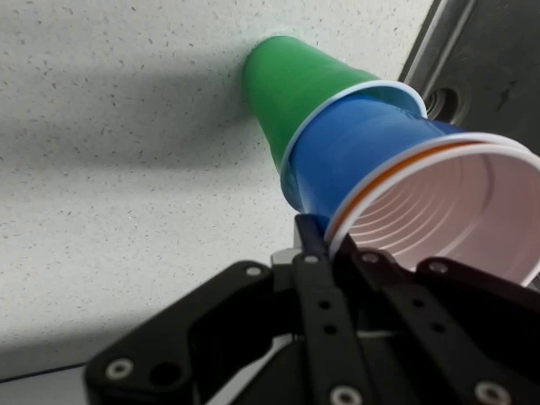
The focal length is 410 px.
Depth estimate for the blue cup @ (358, 138), please. Answer: Roughly 0.164 m.
How far back is the surface at (531, 50) relative to the surface at (130, 157), as seen by the camera? Answer: Roughly 0.084 m.
From where this photo was taken, how far away is the surface at (314, 124)? Answer: Roughly 0.196 m.
Note to self: check how much farther the surface at (274, 111) is from the camera than the surface at (230, 280). Answer: Roughly 0.119 m.
Which one is less deep in the scene, the surface at (144, 95) or the surface at (24, 341)? Answer: The surface at (144, 95).
